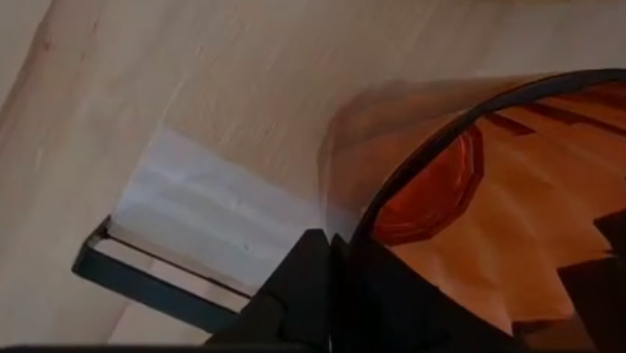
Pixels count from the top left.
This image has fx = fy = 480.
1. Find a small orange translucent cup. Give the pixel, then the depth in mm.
(524, 213), 140 mm
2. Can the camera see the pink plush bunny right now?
no
